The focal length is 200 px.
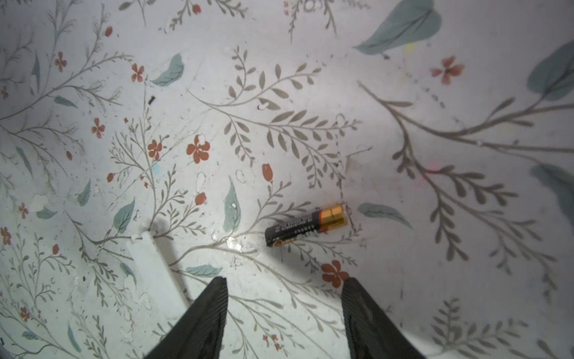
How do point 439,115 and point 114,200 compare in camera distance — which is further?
point 114,200

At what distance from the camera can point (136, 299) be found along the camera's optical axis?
0.153 meters

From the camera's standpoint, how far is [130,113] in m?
0.141

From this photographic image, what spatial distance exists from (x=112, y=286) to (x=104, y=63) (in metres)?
0.160

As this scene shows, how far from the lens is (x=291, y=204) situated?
11.0cm

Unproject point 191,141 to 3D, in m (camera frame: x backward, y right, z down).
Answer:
(-0.127, -0.059, -0.019)

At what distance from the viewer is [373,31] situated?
0.302 ft

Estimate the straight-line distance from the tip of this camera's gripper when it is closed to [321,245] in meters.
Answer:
0.028

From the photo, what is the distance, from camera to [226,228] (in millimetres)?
124

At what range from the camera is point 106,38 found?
5.58 inches

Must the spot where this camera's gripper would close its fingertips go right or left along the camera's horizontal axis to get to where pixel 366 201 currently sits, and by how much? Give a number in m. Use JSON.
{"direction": "right", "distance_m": 0.041}

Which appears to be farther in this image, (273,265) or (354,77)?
(273,265)

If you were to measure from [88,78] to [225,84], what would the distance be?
11.9cm

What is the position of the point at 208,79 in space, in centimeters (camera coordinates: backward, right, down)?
(-12.0, -4.6, -5.3)

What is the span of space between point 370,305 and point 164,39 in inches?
6.85

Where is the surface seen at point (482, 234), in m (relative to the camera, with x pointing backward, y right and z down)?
(-0.086, 0.085, 0.024)

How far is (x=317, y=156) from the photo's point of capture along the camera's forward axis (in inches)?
4.09

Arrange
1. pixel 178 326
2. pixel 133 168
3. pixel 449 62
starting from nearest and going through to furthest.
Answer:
pixel 178 326 < pixel 449 62 < pixel 133 168

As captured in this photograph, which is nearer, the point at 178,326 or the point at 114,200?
the point at 178,326

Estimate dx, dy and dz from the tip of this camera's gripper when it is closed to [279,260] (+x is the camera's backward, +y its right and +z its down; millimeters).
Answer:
(-21, -2, -4)

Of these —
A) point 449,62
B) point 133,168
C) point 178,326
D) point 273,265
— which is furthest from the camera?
point 133,168

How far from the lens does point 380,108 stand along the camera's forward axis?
0.094 meters

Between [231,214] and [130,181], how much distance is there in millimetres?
85

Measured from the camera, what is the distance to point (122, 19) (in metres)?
0.136

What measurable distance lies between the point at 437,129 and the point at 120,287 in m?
0.233

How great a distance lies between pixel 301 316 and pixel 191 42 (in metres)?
0.164

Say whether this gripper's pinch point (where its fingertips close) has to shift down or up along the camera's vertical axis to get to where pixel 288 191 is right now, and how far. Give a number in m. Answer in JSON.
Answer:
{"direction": "up", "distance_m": 0.042}
